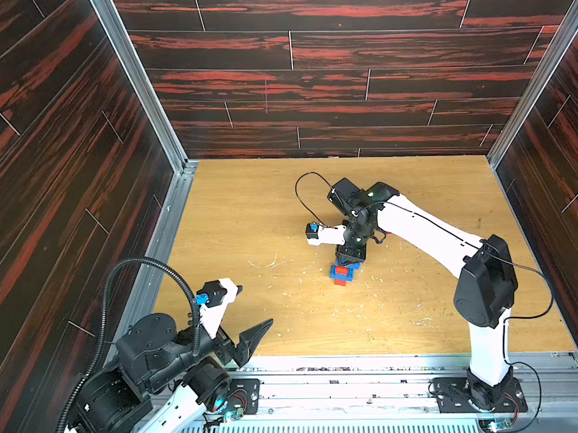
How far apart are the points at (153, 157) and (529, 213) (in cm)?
124.8
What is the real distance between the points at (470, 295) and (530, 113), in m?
0.817
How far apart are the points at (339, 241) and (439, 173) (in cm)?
61.3
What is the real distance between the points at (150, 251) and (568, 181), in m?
1.241
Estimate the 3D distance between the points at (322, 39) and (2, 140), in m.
0.719
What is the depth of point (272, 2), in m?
0.809
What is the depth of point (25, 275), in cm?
61.1
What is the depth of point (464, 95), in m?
1.041
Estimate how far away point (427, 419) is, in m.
0.725
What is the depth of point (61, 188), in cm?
70.1
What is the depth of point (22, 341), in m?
0.606
